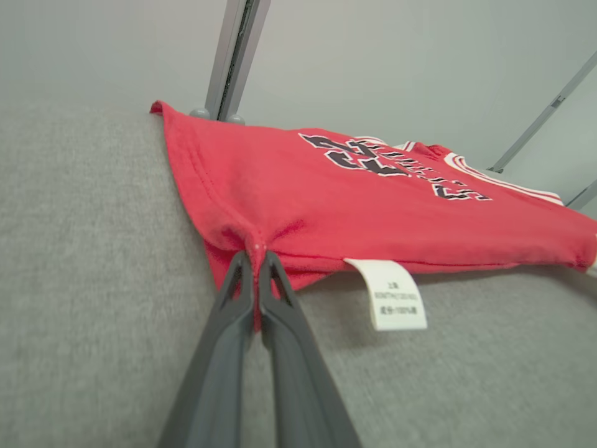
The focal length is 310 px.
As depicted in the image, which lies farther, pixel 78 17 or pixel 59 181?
pixel 78 17

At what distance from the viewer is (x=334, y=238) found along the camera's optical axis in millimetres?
145

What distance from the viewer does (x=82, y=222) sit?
116mm

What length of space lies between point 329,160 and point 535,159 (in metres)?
1.284

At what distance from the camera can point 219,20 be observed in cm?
46.0

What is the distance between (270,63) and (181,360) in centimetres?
56.0

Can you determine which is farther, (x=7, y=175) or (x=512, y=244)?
(x=512, y=244)

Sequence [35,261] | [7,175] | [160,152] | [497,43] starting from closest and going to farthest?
[35,261]
[7,175]
[160,152]
[497,43]

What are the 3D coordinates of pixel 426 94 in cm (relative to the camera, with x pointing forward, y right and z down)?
(75.9, 30.5, -31.0)

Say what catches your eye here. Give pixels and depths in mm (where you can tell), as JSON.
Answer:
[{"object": "red hem", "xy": [204, 193], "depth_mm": 145}, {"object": "white care label", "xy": [393, 296]}]

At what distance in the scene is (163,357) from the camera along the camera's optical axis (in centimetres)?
9.3

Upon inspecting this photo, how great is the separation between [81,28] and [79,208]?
0.431m

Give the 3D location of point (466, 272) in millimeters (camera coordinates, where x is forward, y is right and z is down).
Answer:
(201, 103, 30)

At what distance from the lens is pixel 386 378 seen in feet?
0.399

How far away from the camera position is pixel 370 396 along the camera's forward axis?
0.113 meters

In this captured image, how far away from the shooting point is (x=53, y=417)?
0.071 metres

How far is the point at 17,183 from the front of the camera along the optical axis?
0.118 m

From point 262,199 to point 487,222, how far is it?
0.545 ft
